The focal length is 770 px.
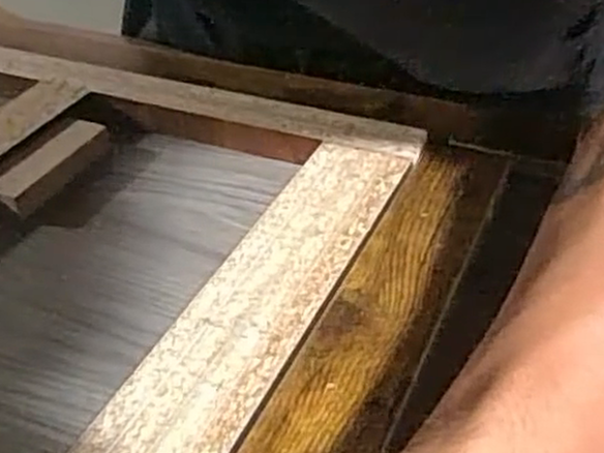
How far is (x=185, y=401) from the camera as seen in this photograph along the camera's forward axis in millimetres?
276

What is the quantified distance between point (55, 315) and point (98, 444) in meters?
0.10

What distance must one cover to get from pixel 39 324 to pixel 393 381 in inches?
6.22

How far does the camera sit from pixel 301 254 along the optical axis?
1.124 ft

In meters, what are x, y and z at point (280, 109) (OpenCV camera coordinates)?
(-0.012, -0.068, 0.444)

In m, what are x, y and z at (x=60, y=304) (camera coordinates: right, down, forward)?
(-0.111, 0.036, 0.348)

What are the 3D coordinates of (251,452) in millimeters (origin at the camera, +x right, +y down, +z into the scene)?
(-17, 78, 265)

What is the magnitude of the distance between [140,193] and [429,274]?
17.0 centimetres

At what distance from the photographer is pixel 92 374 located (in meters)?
0.31

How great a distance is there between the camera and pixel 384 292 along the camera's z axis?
0.33 metres

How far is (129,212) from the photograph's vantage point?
0.41 m

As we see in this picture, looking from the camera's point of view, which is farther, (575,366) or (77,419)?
(77,419)

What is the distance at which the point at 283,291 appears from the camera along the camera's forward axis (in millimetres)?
324

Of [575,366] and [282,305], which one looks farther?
[282,305]

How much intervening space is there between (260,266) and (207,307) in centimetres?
3.3

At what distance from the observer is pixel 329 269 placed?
33.4cm

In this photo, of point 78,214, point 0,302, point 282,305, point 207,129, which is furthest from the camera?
point 207,129

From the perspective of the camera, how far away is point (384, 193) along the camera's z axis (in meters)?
0.38

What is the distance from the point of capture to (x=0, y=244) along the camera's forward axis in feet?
1.25

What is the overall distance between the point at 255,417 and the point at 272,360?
25 millimetres

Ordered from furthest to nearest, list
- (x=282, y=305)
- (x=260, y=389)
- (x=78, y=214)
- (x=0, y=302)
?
(x=78, y=214)
(x=0, y=302)
(x=282, y=305)
(x=260, y=389)

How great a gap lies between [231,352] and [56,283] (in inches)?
4.52

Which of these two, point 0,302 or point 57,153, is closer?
point 0,302
